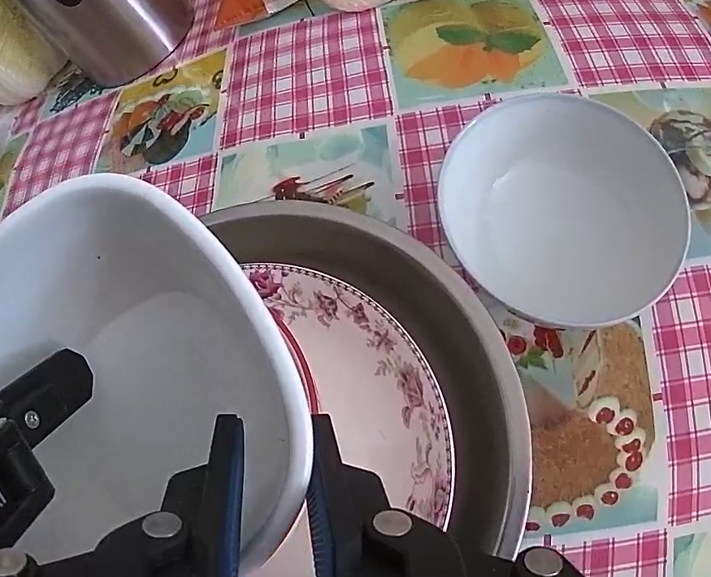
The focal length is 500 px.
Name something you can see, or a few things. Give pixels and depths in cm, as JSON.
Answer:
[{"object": "grey metal basin", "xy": [476, 359], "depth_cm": 17.9}, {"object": "large white oval bowl", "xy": [111, 344], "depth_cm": 14.5}, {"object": "floral plate", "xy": [370, 359], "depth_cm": 20.9}]

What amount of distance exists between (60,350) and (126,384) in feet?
0.080

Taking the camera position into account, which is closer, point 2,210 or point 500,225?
point 500,225

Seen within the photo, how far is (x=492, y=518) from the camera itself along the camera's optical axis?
156 millimetres

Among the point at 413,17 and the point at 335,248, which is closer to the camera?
the point at 335,248

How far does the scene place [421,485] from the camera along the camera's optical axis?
7.07 inches

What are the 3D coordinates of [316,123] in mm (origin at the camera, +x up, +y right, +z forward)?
(110, -23, 320)

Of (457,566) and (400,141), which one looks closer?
(457,566)

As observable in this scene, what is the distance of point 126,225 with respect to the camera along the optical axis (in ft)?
0.383

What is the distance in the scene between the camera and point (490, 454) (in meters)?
0.165

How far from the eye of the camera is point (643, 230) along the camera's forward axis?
20.2cm

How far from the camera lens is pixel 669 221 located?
18.8 cm

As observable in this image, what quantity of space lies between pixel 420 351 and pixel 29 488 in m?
0.141

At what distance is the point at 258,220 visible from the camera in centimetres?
23.0

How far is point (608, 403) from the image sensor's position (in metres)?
0.212

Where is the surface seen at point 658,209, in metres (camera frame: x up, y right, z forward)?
(0.036, 0.140, 0.195)

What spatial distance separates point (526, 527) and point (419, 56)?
0.956 ft

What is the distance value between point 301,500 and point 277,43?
362 mm
